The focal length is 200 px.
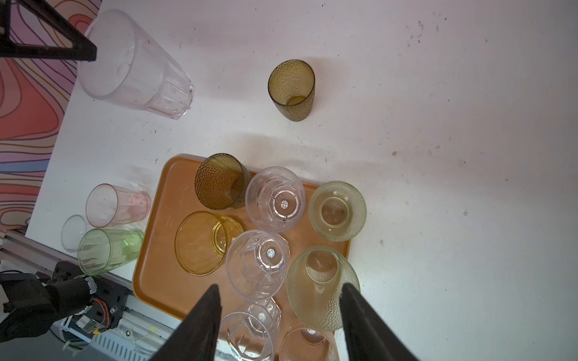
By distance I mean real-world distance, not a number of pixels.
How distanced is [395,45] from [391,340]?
44.0cm

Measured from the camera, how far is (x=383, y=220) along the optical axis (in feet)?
1.05

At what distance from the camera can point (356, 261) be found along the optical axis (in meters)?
0.32

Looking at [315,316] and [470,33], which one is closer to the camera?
[315,316]

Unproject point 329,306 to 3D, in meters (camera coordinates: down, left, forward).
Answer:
(0.149, -0.067, 0.256)

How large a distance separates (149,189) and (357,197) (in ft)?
1.36

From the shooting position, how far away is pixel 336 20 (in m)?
0.39

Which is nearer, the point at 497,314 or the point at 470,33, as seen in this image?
the point at 497,314

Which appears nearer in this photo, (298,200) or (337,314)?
(337,314)

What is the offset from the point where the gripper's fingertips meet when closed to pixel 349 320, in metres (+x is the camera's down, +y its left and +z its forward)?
(0.002, -0.030, -0.013)

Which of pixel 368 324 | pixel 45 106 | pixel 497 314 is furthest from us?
pixel 45 106

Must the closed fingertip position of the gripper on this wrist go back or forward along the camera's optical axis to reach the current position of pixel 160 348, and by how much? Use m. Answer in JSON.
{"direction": "back", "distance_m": 0.032}

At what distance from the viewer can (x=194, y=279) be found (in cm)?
37.4

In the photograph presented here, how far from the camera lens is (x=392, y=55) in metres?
0.36

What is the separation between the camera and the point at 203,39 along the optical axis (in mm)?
462

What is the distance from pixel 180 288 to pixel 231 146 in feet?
0.88

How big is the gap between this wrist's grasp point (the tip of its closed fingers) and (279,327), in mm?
286

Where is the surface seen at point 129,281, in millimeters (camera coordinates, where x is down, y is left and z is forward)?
(193, 301, 413)

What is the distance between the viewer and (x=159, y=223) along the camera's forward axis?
1.348 feet

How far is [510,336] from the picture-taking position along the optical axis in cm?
26.5

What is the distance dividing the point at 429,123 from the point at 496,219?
15.8cm

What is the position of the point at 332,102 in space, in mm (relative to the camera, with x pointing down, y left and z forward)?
(-134, -101, 370)

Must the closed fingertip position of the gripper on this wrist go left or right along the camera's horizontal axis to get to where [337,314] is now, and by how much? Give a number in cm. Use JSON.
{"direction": "right", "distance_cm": 7.0}

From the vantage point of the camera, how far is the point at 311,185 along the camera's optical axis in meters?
0.35

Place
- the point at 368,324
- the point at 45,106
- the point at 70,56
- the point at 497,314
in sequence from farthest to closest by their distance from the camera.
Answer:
the point at 45,106 > the point at 497,314 > the point at 70,56 > the point at 368,324

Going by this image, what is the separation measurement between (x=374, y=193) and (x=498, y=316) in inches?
8.38

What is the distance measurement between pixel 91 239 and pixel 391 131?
1.802ft
